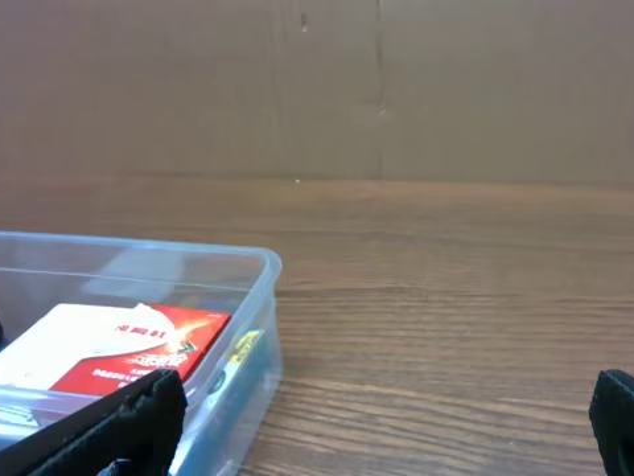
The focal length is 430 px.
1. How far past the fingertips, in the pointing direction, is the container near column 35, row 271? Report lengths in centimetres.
about 23.0 cm
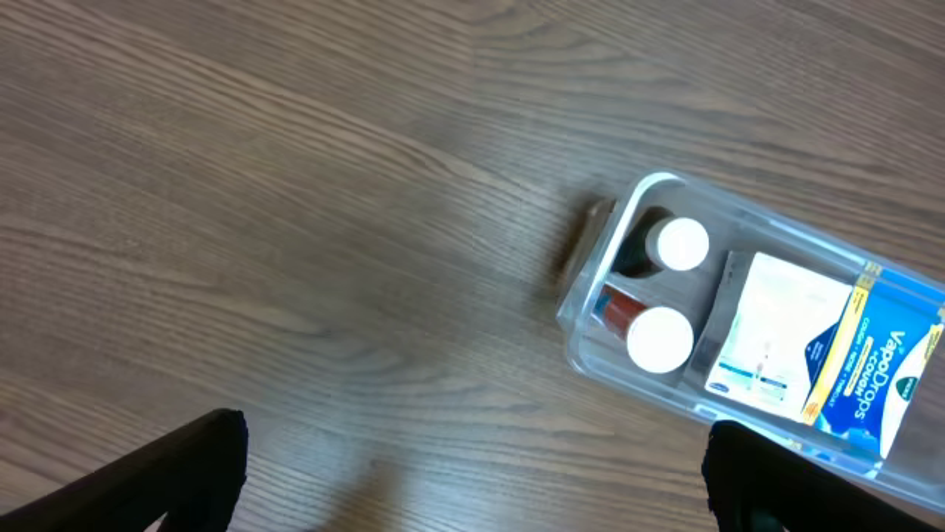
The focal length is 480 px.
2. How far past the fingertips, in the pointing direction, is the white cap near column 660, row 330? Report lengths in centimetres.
about 13.6 cm
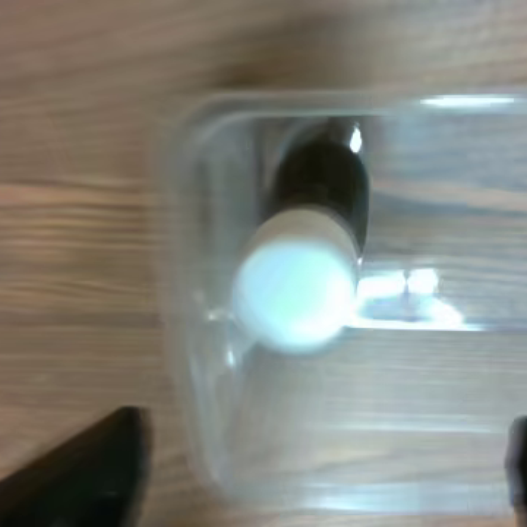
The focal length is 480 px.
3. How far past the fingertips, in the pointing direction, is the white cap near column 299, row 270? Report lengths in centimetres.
about 5.5 cm
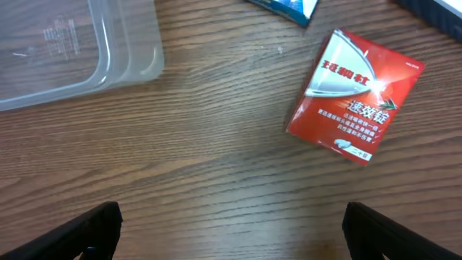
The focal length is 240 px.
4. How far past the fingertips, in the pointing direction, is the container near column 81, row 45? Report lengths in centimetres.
about 18.6 cm
